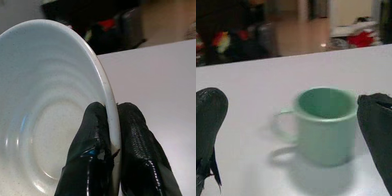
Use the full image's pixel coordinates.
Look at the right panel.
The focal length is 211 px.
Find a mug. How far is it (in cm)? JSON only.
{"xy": [324, 124], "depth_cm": 26.7}
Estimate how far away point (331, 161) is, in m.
0.272
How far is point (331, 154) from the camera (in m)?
0.272
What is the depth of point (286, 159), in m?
0.287
